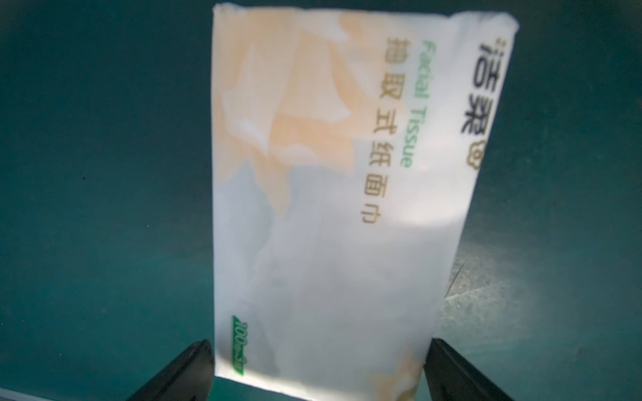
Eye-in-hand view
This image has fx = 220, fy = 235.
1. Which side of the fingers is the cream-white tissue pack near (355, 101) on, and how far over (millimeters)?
10 mm right
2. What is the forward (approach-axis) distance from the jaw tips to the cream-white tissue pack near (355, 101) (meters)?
0.005 m
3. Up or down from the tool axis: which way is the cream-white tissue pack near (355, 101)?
up
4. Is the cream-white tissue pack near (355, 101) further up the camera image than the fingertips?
yes
